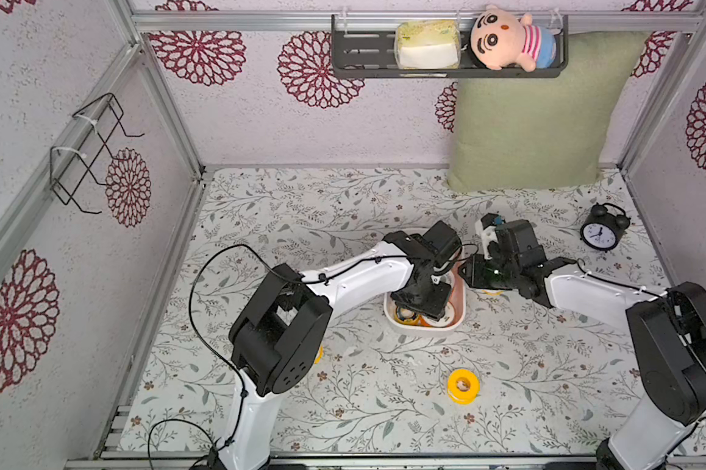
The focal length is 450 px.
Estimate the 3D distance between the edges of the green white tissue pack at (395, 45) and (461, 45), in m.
0.131
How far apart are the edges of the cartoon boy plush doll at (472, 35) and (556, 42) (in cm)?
16.8
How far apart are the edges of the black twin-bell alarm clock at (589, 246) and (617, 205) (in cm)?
11.5
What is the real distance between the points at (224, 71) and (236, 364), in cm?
74.9
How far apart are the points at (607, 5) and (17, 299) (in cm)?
120.4
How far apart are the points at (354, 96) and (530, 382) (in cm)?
75.7
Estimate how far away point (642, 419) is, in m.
0.581
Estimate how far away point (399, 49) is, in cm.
92.8
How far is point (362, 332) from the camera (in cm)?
93.6
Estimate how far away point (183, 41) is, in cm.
99.9
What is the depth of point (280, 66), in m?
1.053
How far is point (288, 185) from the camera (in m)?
1.205
